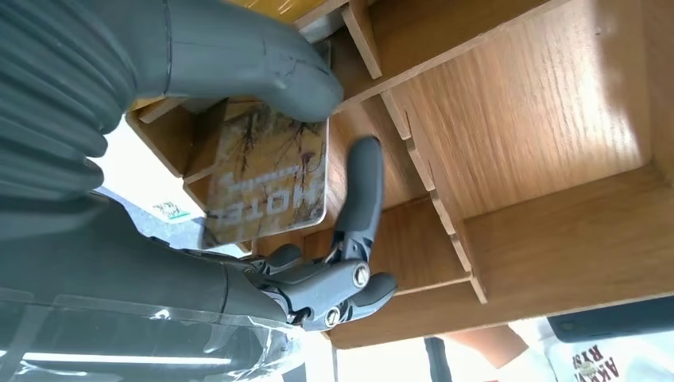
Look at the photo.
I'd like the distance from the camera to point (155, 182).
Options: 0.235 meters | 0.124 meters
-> 0.235 meters
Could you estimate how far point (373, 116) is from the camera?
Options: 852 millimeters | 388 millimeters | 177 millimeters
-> 177 millimeters
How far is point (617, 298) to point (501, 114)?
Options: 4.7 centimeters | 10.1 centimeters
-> 10.1 centimeters
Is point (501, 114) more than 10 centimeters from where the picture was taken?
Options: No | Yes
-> Yes
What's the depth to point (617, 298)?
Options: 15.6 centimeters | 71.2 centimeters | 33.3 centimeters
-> 15.6 centimeters
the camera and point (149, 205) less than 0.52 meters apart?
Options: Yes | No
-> Yes
